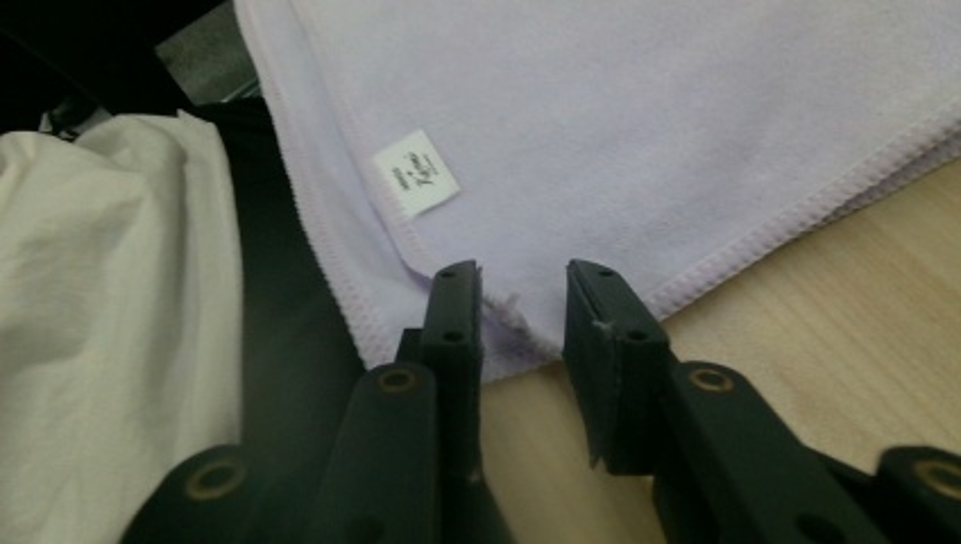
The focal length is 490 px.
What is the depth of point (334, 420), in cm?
19.5
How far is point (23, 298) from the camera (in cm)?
20.0
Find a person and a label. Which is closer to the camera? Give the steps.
Person: at (112, 282), depth ~ 21.4 cm
Label: at (415, 171), depth ~ 16.4 cm
Depths: 16.4 < 21.4
Closer: label
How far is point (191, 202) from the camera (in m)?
0.25
